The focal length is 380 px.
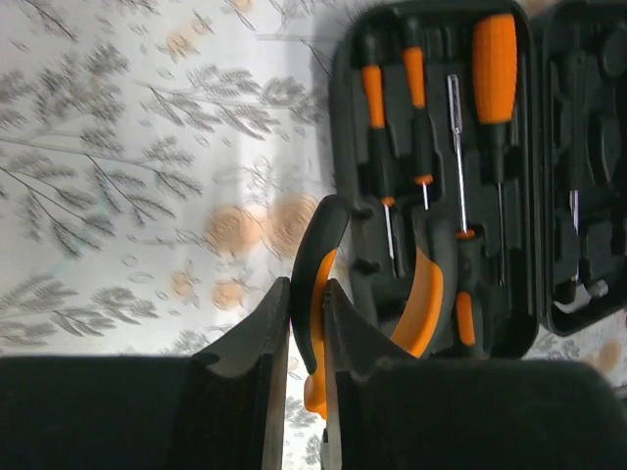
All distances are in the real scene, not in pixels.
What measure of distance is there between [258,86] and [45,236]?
133mm

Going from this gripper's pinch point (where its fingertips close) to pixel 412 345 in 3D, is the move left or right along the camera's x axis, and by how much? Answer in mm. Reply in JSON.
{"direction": "right", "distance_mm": 39}

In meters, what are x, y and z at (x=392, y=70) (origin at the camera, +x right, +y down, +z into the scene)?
(0.044, -0.096, 0.215)

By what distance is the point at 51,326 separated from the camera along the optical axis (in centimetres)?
19.1

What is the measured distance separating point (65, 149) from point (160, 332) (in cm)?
10.6

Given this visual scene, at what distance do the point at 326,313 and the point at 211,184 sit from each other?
130 mm

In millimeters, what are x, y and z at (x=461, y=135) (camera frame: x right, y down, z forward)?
(95, -68, 245)

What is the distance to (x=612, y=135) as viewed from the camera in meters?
0.309

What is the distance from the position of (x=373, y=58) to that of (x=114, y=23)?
13.2 cm

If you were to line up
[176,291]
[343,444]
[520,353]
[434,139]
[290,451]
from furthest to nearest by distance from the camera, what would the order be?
[520,353]
[290,451]
[434,139]
[176,291]
[343,444]

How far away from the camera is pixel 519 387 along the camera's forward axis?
32 millimetres

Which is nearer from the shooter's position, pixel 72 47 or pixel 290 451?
pixel 72 47

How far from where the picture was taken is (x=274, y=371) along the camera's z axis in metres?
0.078

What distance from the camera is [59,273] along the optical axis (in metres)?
0.188

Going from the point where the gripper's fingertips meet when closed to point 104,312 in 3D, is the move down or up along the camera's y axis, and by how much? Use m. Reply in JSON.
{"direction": "down", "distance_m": 0.020}

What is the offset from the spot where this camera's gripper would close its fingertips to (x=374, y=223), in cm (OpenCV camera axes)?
(3.8, -2.8, 7.2)

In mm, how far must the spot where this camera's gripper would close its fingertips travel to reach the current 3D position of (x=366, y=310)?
93

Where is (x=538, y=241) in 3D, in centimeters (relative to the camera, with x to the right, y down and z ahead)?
(16.3, 0.1, 27.7)

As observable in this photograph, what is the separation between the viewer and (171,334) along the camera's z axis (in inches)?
8.49

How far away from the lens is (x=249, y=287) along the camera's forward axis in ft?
0.753

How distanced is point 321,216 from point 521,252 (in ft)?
0.721

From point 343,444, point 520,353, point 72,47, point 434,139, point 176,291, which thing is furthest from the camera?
point 520,353

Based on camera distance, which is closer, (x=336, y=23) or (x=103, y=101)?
(x=103, y=101)

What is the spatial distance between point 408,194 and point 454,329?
106 millimetres

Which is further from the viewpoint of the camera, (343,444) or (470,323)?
(470,323)

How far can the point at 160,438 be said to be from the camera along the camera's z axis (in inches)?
1.21

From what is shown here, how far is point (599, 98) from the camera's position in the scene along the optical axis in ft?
1.006
